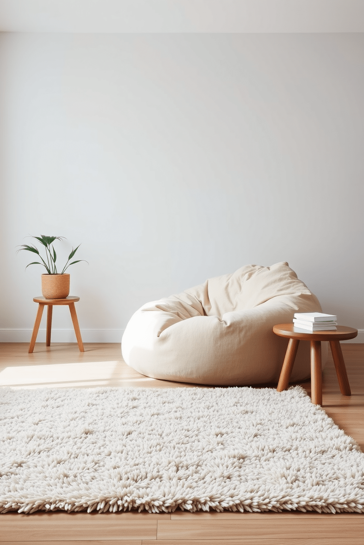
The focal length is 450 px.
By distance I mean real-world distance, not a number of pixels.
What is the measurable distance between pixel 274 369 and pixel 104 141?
7.90 feet

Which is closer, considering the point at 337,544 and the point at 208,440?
the point at 337,544

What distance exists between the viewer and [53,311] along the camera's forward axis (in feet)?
12.6

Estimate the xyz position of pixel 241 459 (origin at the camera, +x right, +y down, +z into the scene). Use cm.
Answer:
(20, 62, 150)

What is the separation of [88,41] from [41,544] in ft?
12.3

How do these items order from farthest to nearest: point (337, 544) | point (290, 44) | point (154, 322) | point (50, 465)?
point (290, 44), point (154, 322), point (50, 465), point (337, 544)

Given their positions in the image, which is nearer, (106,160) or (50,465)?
(50,465)

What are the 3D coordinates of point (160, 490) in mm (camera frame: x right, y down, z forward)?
(-61, 635, 1308)

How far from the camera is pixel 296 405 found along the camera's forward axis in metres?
2.07

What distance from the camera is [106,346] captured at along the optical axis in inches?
142

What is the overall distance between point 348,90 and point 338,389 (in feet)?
8.57

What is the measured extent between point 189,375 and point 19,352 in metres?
1.57

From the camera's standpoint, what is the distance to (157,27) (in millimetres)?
3668

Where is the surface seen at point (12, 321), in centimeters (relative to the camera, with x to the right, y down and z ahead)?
(-144, 42, 383)

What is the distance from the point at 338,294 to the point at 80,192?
7.68 ft

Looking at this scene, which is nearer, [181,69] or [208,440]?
[208,440]

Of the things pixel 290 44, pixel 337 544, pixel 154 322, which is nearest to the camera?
pixel 337 544

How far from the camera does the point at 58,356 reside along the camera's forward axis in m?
3.22

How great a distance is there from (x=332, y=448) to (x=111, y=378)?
1.41 meters

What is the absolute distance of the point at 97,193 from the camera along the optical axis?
380 centimetres

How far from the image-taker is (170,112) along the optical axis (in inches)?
149

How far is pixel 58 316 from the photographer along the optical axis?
12.6 feet

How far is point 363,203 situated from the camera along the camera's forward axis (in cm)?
378
